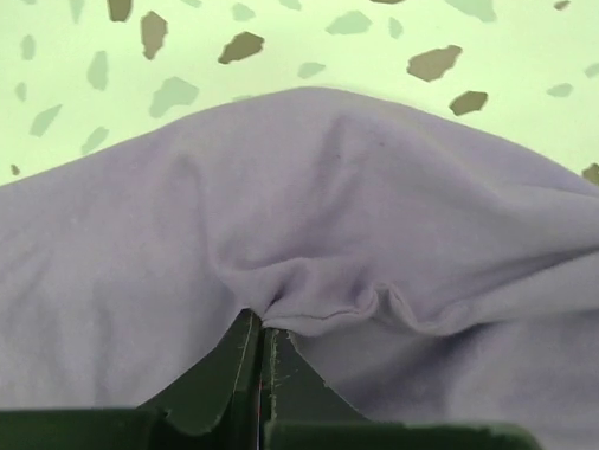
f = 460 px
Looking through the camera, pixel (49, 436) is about 31 mm away.
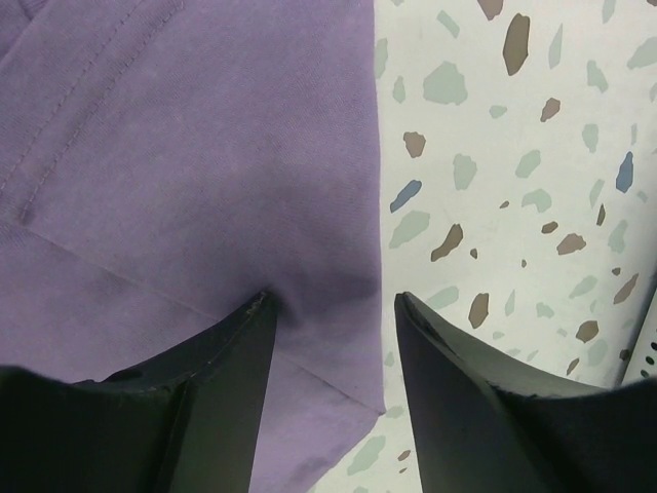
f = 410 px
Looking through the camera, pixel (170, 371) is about 77 mm away.
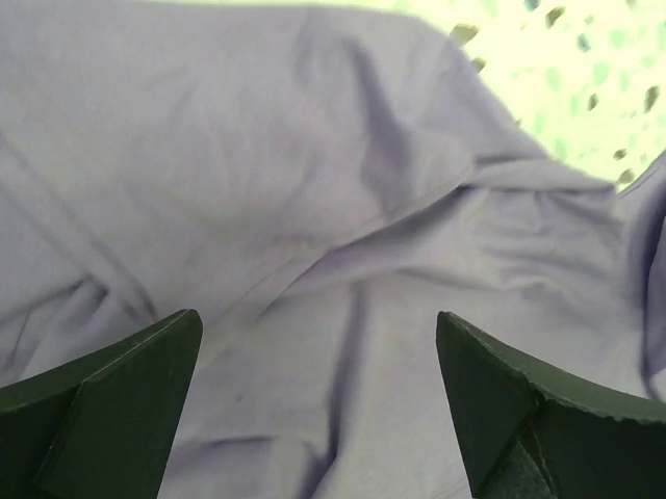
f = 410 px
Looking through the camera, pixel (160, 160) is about 190 mm away.
